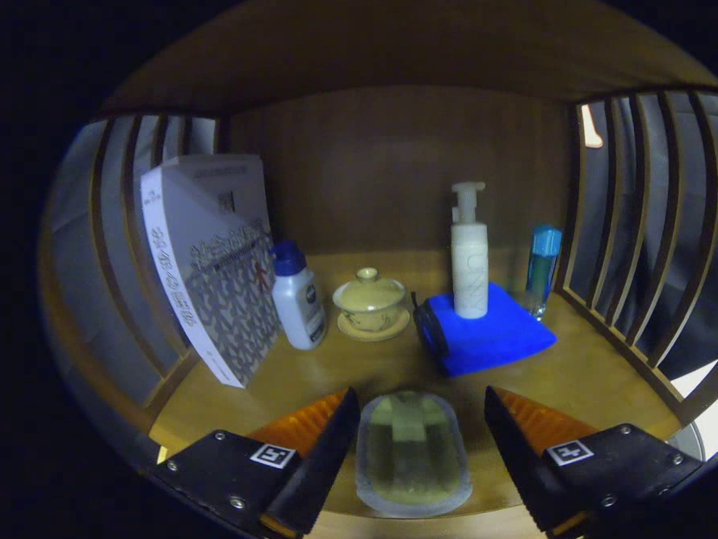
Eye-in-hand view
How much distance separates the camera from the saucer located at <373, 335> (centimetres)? 28.7
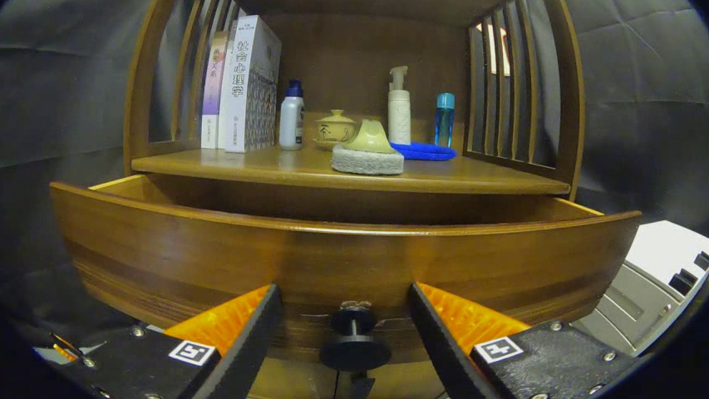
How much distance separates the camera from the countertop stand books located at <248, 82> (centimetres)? 34.2
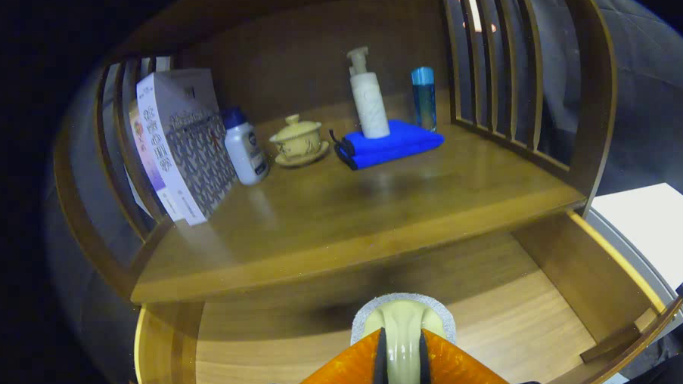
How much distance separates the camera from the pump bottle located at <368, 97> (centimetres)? 35.8
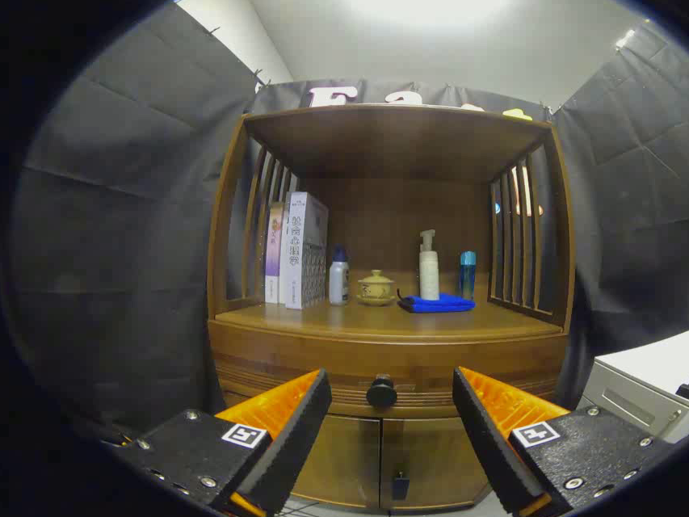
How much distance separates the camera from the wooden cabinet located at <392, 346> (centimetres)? 31.9
